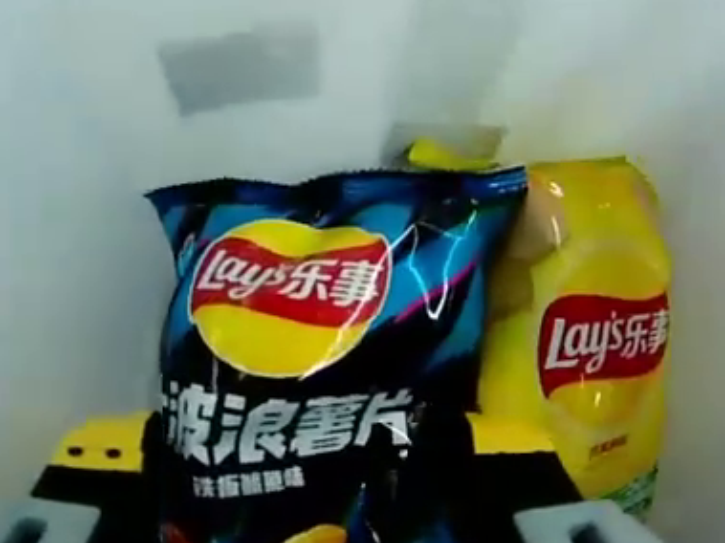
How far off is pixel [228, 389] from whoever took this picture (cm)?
About 9.0 centimeters
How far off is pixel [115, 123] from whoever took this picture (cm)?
About 11.0 centimeters
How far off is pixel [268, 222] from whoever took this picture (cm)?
About 11.3 centimeters
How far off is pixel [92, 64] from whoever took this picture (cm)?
About 8.7 centimeters
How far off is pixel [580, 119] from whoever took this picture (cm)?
About 13.3 centimeters
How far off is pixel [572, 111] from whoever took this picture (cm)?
About 13.0 centimeters
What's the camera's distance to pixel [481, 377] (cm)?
About 12.2 centimeters
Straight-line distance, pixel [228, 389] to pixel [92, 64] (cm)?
About 10.1 centimeters
